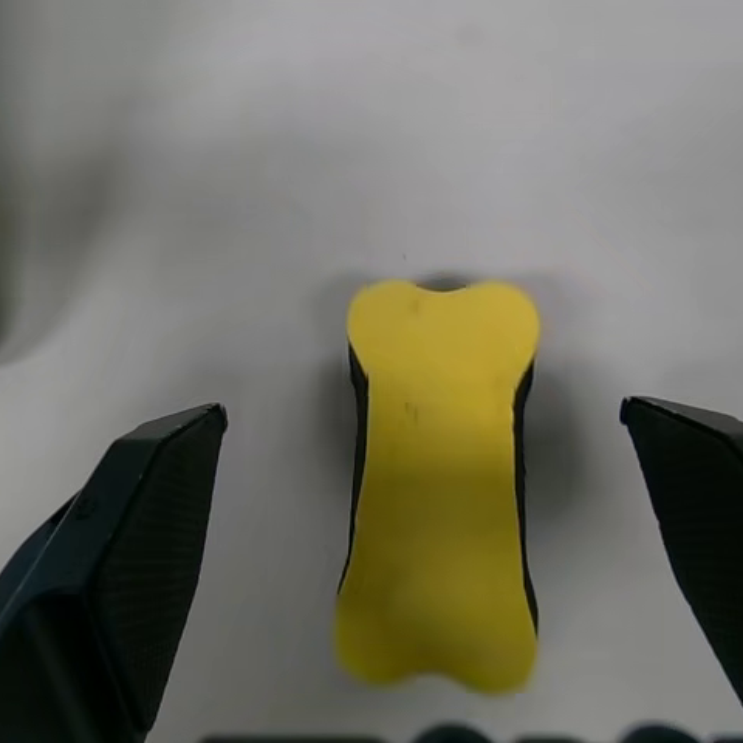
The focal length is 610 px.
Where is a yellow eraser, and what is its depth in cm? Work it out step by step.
Location: (437, 599)
Endpoints: (434, 672), (445, 293)
Span in pixels = √((445 - 434)² + (672 - 293)²) = 379 px
Physical span ≈ 6.3 cm
Depth = focal length × physical span / span in pixels = 610 × 6.3 / 379 = 10.1 cm
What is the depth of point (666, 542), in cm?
9.1
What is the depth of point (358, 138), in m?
0.128
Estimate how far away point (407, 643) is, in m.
0.097
